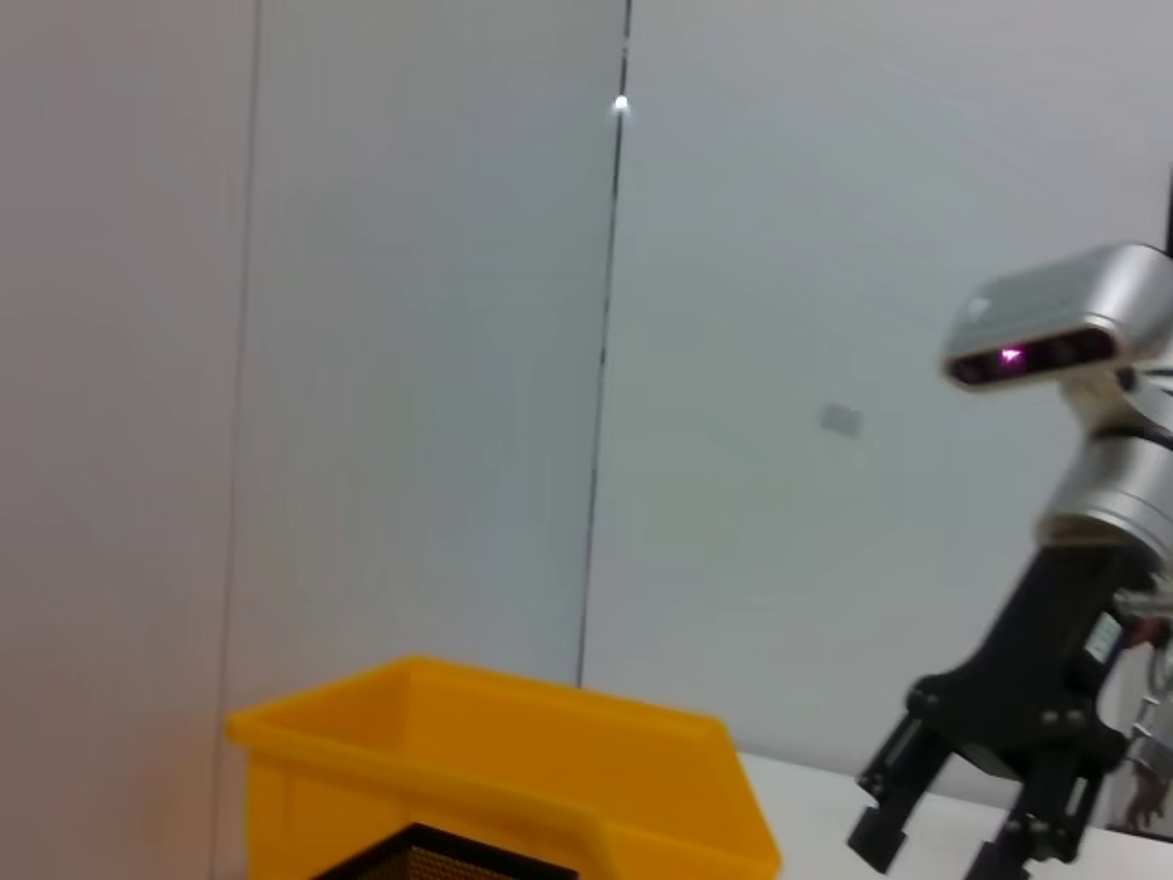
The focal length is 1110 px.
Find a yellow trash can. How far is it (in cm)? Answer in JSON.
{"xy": [416, 769], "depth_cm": 45.5}
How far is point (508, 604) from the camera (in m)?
0.795
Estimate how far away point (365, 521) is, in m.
0.644
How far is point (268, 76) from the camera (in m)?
0.549
